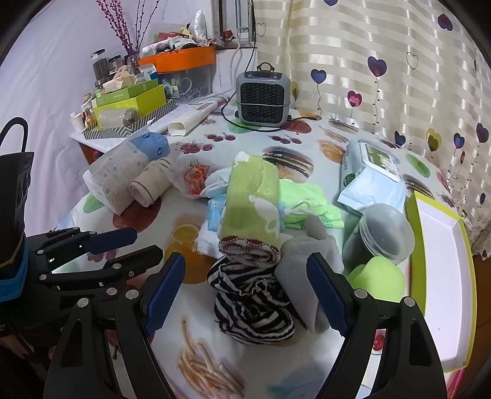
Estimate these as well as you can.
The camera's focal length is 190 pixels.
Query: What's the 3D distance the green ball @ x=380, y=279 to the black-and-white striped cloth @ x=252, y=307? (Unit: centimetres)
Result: around 10.8 centimetres
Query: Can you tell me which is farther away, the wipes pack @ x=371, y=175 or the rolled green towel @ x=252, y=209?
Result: the wipes pack
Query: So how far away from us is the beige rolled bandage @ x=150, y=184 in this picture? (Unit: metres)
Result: around 0.231 metres
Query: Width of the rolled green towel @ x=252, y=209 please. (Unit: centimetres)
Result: around 4.6 centimetres
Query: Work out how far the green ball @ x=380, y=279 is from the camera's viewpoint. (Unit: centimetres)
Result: around 11.2 centimetres
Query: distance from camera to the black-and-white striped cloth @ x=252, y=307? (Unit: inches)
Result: around 5.5 inches
